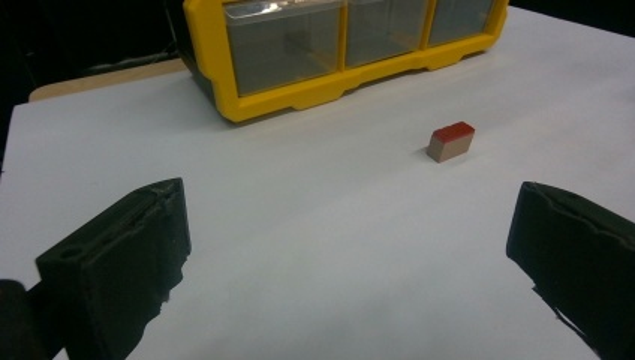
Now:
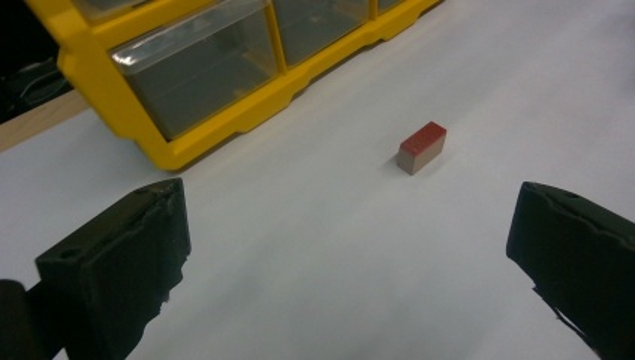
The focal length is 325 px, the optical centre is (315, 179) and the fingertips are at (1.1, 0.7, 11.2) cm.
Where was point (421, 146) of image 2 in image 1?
[451, 136]
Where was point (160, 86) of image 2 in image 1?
[243, 59]
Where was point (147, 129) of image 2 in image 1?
[227, 76]
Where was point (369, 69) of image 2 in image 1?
[412, 87]
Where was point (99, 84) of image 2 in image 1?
[208, 26]
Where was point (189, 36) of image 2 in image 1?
[283, 11]
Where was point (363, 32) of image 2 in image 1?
[412, 56]
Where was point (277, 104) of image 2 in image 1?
[330, 94]
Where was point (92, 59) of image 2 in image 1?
[210, 4]
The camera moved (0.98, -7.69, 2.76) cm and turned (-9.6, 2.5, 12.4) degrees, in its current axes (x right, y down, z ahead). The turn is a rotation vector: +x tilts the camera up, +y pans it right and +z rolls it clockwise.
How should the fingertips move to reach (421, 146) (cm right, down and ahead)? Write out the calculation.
Match in image 1: (451, 136)
Lens distortion: small
Corrected for the turn = (451, 136) rotated by (9.6, -2.5, -12.4) degrees = (422, 52)
Parallax in y = 52 - 146 = -94 px
Pixels from centre = 52 - 179 = -127 px
Depth = (focal length * move down - pixels from centre * move ahead) / parallax = (325 * (-7.69) - (-127) * 2.76) / (-94) = (-2499.25 - (-350.52)) / (-94) = -2148.73 / (-94) = 22.9 cm
Right of the camera = (x - centre x) * depth / focal length = (421 - 315) * 22.9 / 325 = 7.5 cm
Down from the camera = (y - centre y) * depth / focal length = (146 - 179) * 22.9 / 325 = -2.3 cm
Offset = (right, down, depth) - fingertips = (7.5, -2.3, 22.9) - (1.1, 0.7, 11.2) = (6.4, -3.0, 11.7) cm
Is that point where the fingertips would close? no
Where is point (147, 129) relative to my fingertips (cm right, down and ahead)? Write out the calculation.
Match in image 1: (227, 76)
Lens distortion: small
Corrected for the turn = (227, 76) rotated by (9.6, -2.5, -12.4) degrees = (177, 36)
Parallax in y = 36 - 129 = -93 px
Pixels from centre = 36 - 179 = -143 px
Depth = (focal length * move down - pixels from centre * move ahead) / parallax = (325 * (-7.69) - (-143) * 2.76) / (-93) = (-2499.25 - (-394.68)) / (-93) = -2104.57 / (-93) = 22.6 cm
Right of the camera = (x - centre x) * depth / focal length = (147 - 315) * 22.6 / 325 = -11.7 cm
Down from the camera = (y - centre y) * depth / focal length = (129 - 179) * 22.6 / 325 = -3.5 cm
Offset = (right, down, depth) - fingertips = (-11.7, -3.5, 22.6) - (1.1, 0.7, 11.2) = (-12.8, -4.2, 11.4) cm
Is that point where the fingertips would close? no
